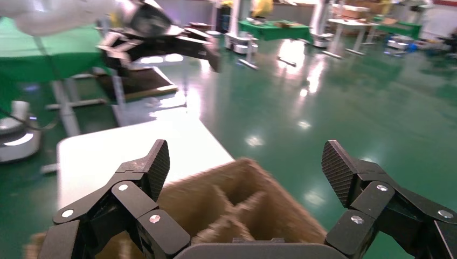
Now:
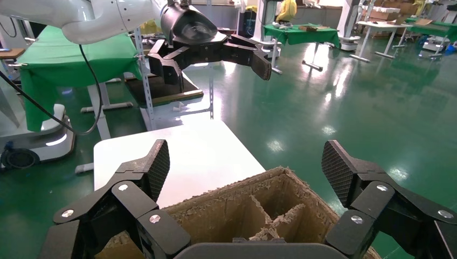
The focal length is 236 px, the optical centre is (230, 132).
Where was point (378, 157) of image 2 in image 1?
[348, 149]
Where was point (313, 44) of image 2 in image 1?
[288, 40]
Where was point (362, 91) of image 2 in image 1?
[335, 86]
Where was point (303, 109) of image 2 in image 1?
[278, 104]
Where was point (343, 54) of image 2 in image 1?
[317, 50]
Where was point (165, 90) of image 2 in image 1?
[138, 86]
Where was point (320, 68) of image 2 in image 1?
[295, 64]
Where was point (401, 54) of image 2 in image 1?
[369, 51]
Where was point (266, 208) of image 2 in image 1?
[231, 197]
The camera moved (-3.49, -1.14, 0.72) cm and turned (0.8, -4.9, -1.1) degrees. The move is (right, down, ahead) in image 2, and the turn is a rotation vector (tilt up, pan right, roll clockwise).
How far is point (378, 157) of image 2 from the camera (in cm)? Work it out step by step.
In image 1: (348, 149)
Lens distortion: small
With the camera's turn undone = (348, 149) rotated by (-0.8, 4.9, 1.1) degrees = (374, 156)
Shift in x = 374 - 378 = -4 px, too small to triangulate
Estimated depth: about 206.0 cm
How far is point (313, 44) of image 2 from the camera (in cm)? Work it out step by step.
In image 1: (288, 40)
Lens distortion: small
With the camera's turn undone = (288, 40) rotated by (-0.8, 4.9, 1.1) degrees = (311, 43)
Shift in x = 311 - 313 = -2 px, too small to triangulate
Estimated depth: about 533.4 cm
